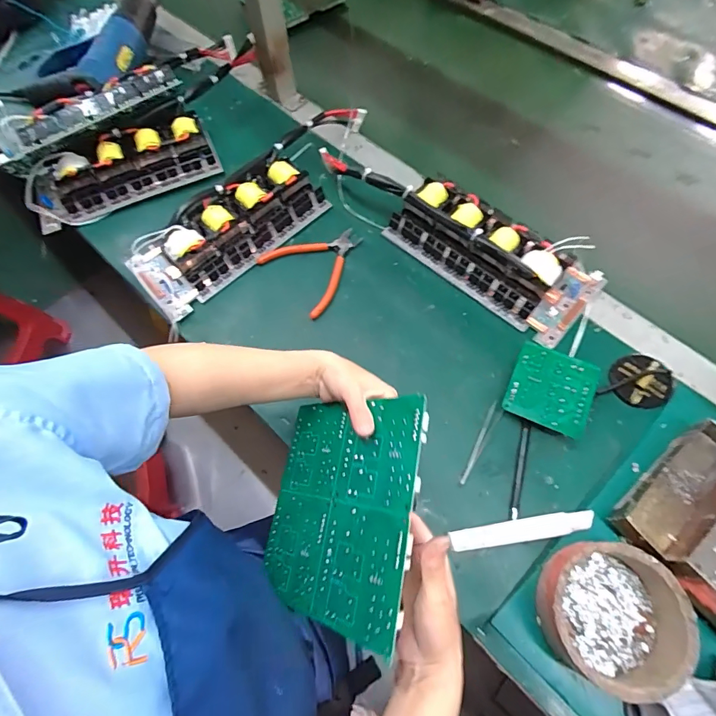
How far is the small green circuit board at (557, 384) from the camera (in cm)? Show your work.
Edges: (511, 374), (592, 405)
True size across the view ≈ 10.5 cm
Apparent size = sqrt((592 - 511)^2 + (405 - 374)^2) = 87 px
Focal length ≈ 430 px
Distance from the camera = focal length * true size / apparent size = 430 * 10.5 / 87 = 51.9 cm
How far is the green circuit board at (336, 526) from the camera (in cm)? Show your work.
Edges: (411, 394), (373, 654)
True size across the view ≈ 23.5 cm
Apparent size = sqrt((411 - 373)^2 + (654 - 394)^2) = 263 px
Distance from the camera = focal length * true size / apparent size = 430 * 23.5 / 263 = 38.4 cm
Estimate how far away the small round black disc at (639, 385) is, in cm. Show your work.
Edges: (596, 392), (673, 392)
True size across the view ≈ 9.4 cm
Apparent size = 673 - 596 = 77 px
Distance from the camera = focal length * true size / apparent size = 430 * 9.4 / 77 = 52.5 cm
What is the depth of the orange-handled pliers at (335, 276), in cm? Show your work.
Edges: (256, 262), (361, 239)
True size across the view ≈ 15.4 cm
Apparent size = sqrt((361 - 256)^2 + (262 - 239)^2) = 107 px
Distance from the camera = focal length * true size / apparent size = 430 * 15.4 / 107 = 61.9 cm
